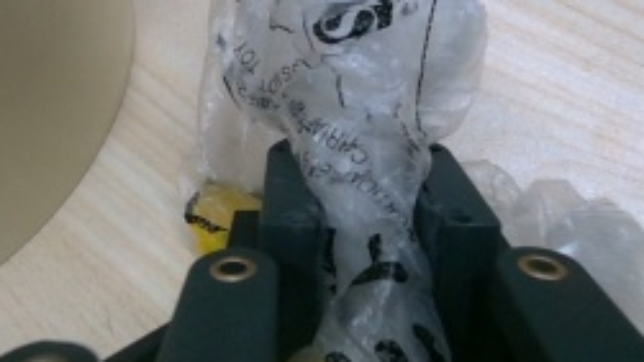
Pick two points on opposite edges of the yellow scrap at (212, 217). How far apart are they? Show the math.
Physical size ≈ 1.2 cm
Edge pixels: (196, 236), (238, 187)
Size in pixels = √((238 - 196)² + (236 - 187)²) = 65 px
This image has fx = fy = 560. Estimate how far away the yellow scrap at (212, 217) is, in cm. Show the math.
Depth = focal length × physical size / size in pixels = 560 × 1.2 / 65 = 10.3 cm
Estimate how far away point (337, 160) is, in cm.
7.8
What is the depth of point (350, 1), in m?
0.079
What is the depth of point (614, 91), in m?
0.124
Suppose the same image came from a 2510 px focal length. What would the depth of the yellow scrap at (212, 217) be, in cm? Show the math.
Depth = focal length × physical size / size in pixels = 2510 × 1.2 / 65 = 46.3 cm
